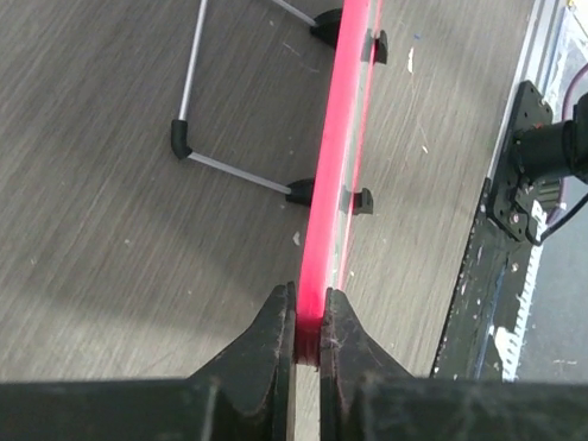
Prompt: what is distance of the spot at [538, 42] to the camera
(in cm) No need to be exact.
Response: From the lens, the spot at [538, 42] is about 67 cm away.

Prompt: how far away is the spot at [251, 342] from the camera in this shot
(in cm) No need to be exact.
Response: Measured from the camera, the spot at [251, 342] is 10 cm away.

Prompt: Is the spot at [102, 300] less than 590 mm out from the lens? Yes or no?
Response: Yes.

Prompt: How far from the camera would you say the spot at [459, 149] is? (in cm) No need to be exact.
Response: In camera coordinates, the spot at [459, 149] has a depth of 54 cm.

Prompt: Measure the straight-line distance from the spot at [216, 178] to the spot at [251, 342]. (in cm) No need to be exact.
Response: The distance separating the spot at [216, 178] and the spot at [251, 342] is roughly 28 cm.

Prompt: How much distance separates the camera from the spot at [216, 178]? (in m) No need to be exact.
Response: The spot at [216, 178] has a depth from the camera of 0.37 m.

